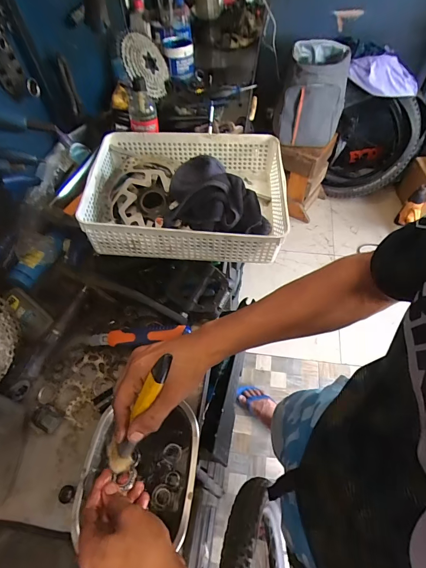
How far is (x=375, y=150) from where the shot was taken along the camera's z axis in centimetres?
193.1

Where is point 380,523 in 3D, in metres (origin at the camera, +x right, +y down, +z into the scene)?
(0.120, 0.172, 0.236)

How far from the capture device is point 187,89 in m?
1.061

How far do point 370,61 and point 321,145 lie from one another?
0.395 metres

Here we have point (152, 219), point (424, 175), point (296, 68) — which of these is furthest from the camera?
point (424, 175)

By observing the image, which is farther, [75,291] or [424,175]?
[424,175]

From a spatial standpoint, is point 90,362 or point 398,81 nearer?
point 90,362

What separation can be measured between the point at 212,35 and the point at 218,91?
0.457m

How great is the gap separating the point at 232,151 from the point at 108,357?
445mm

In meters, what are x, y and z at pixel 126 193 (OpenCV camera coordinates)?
(-0.147, -0.155, 0.564)

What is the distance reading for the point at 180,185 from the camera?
552mm

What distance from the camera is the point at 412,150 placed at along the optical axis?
167.4 cm

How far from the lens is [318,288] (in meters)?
0.397

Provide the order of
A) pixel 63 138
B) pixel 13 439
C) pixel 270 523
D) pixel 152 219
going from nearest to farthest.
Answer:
pixel 13 439
pixel 152 219
pixel 63 138
pixel 270 523

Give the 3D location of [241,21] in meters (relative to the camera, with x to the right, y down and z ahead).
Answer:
(0.099, -0.917, 1.147)

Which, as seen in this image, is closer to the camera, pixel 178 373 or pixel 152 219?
pixel 178 373

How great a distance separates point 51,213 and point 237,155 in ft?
1.244

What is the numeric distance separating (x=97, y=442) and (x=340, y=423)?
336mm

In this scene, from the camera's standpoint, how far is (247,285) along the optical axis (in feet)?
5.321

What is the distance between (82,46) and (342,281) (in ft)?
2.770

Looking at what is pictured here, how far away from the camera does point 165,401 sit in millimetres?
370

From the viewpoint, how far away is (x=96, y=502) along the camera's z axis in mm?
369

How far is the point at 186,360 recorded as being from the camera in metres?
0.381
